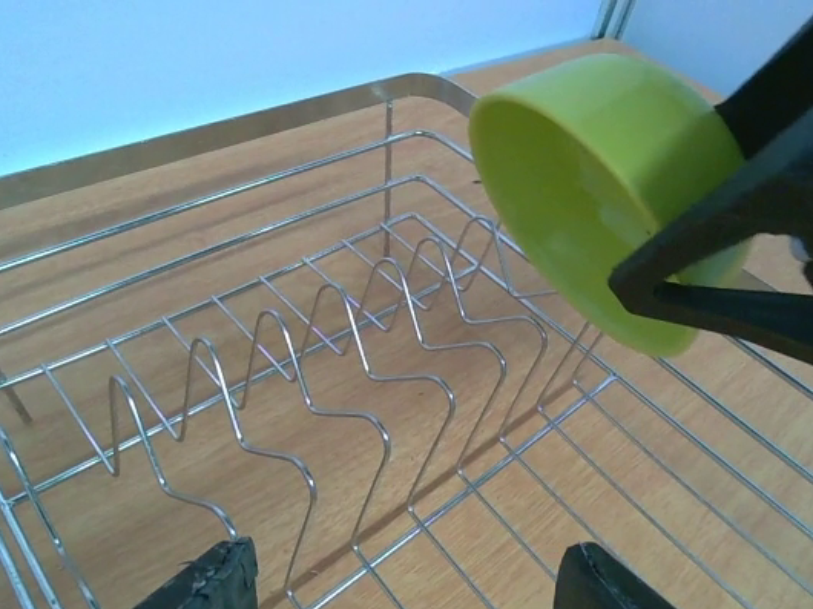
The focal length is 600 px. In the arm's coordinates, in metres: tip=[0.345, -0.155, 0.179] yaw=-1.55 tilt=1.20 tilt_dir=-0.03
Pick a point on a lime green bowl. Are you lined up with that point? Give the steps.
Lime green bowl: at (594, 149)
Spot straight below the gripper: below the picture
Error right in the picture ≈ 0.048 m
Error up in the picture ≈ 0.115 m
Picture right, in the arm's axes = (cos(yaw), sin(yaw)) = (cos(-1.55), sin(-1.55)) = (0.021, -1.000)
Picture up, in the arm's axes = (-sin(yaw), cos(yaw)) = (1.000, 0.021)
Move = error right × picture right + error up × picture up = 0.048 × (0.021, -1.000) + 0.115 × (1.000, 0.021) = (0.116, -0.046) m
New position = tip + move = (0.345, -0.155) + (0.116, -0.046) = (0.461, -0.201) m
Length of the move = √(0.116² + (-0.046)²) = 0.125 m
Lined up (within 0.02 m)? 0.125 ≥ 0.02, so no
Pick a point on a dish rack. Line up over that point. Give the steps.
Dish rack: at (310, 359)
Spot straight below the gripper: below the picture
Error right in the picture ≈ -0.035 m
Error up in the picture ≈ 0.195 m
Picture right, in the arm's axes = (cos(yaw), sin(yaw)) = (cos(-1.55), sin(-1.55)) = (0.021, -1.000)
Picture up, in the arm's axes = (-sin(yaw), cos(yaw)) = (1.000, 0.021)
Move = error right × picture right + error up × picture up = -0.035 × (0.021, -1.000) + 0.195 × (1.000, 0.021) = (0.194, 0.039) m
New position = tip + move = (0.345, -0.155) + (0.194, 0.039) = (0.539, -0.116) m
Length of the move = √(0.194² + 0.039²) = 0.198 m
Already lined up (within 0.02 m)? 0.198 ≥ 0.02, so no
